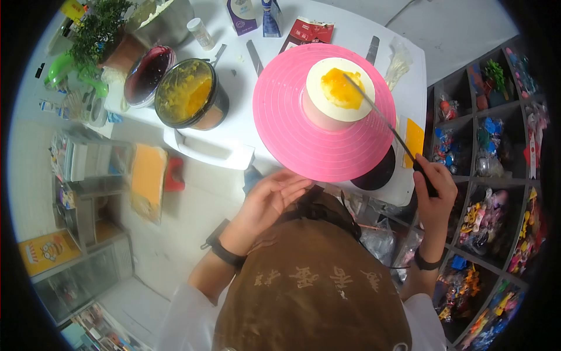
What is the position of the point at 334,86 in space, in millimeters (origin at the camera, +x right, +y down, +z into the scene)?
(83, -126, 247)

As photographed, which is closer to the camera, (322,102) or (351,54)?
(322,102)

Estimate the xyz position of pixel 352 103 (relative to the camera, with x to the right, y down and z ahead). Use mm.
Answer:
(111, -100, 247)

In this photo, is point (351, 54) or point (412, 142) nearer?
point (351, 54)

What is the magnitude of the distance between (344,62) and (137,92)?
0.604 meters

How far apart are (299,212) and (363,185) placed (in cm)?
20.2

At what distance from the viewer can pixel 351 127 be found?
32.0 centimetres

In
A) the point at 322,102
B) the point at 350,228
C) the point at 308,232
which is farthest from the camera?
the point at 350,228

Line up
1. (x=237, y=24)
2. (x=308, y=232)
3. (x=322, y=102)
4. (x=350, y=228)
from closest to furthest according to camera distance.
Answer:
(x=322, y=102), (x=308, y=232), (x=350, y=228), (x=237, y=24)

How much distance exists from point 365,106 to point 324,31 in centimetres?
36.7

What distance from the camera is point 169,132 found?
1.552 ft

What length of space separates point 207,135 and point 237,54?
0.269m

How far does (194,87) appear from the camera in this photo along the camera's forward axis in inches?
12.73

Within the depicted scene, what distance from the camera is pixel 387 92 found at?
31.5 centimetres

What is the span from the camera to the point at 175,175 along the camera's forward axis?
133.6cm

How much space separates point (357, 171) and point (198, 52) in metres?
0.609

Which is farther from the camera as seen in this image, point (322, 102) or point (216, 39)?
point (216, 39)

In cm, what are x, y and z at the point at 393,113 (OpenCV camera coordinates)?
(24.2, -11.9, 31.7)

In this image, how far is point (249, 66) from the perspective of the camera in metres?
0.458

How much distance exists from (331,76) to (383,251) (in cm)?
102.1

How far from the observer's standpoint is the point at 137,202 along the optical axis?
1112mm

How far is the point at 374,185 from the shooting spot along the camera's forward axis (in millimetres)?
442

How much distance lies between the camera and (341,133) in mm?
319
